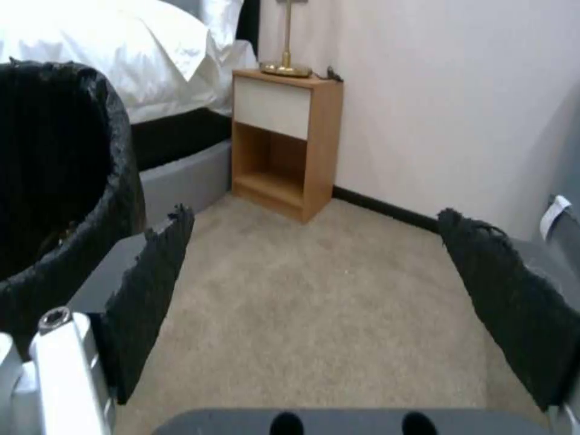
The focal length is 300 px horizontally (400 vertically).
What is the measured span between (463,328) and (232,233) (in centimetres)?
82.5

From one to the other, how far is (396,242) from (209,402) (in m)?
0.882

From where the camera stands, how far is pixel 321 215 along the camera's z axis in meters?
1.363

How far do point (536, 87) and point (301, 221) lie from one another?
92.8 cm

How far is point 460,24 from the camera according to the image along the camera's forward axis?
1.102 m

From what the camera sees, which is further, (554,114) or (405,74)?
(405,74)

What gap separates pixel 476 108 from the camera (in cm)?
113.5

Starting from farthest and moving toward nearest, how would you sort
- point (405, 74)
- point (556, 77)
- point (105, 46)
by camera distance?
point (405, 74) → point (556, 77) → point (105, 46)

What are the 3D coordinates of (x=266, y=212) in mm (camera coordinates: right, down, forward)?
(-110, -18, 1326)

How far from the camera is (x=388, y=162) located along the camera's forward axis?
4.444 feet

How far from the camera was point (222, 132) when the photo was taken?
1.382m

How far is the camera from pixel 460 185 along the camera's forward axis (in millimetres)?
1225

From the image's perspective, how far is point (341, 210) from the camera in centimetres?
141.3

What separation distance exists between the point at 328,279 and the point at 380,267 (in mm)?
215

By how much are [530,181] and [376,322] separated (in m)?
0.773

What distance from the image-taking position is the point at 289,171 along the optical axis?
5.126ft

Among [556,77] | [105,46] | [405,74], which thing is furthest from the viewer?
[405,74]

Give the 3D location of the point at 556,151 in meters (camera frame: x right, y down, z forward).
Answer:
(0.946, -0.179, 1.043)

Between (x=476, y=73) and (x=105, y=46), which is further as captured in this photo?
(x=476, y=73)

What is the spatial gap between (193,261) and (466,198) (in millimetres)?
1102

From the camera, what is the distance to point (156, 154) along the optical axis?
3.566 feet

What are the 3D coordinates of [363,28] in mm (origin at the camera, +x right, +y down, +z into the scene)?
(318, -623, 1284)
